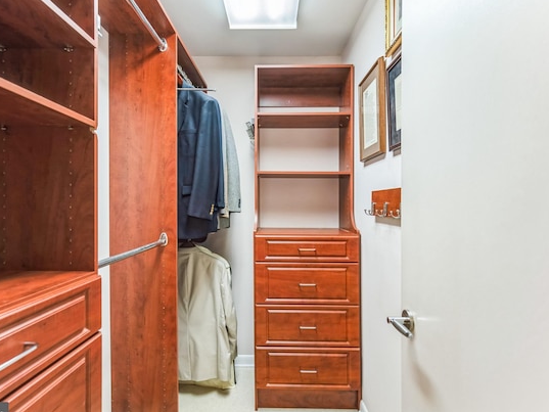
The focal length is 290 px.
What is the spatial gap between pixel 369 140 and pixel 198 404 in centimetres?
190

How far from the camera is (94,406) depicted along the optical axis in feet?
2.52

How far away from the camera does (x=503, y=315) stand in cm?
47

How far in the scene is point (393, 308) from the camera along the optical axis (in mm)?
1293

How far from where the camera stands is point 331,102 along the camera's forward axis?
86.4 inches

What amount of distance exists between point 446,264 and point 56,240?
100cm

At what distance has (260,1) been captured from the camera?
1.55 meters

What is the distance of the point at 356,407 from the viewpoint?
176cm

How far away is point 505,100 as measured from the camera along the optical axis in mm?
472

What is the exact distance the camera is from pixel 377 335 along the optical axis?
1.50 metres

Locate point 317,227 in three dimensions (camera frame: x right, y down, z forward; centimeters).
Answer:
(33, 17, 223)

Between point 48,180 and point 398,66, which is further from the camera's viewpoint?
point 398,66

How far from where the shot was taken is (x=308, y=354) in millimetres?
1728

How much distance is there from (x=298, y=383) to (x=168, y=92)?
1.80 m

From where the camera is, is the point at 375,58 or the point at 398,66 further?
the point at 375,58

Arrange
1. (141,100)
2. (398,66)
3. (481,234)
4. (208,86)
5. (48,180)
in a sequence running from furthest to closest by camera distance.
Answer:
(208,86) > (141,100) > (398,66) > (48,180) > (481,234)

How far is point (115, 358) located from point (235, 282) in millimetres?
979

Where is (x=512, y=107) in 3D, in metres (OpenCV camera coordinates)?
(0.37, -0.15, 0.46)

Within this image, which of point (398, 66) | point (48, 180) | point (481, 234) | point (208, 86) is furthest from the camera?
point (208, 86)

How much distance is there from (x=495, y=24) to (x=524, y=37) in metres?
0.08

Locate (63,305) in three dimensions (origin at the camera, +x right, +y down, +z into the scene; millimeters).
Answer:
(-505, 237, 666)

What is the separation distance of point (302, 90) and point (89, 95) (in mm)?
1692

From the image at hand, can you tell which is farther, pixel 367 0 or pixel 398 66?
pixel 367 0
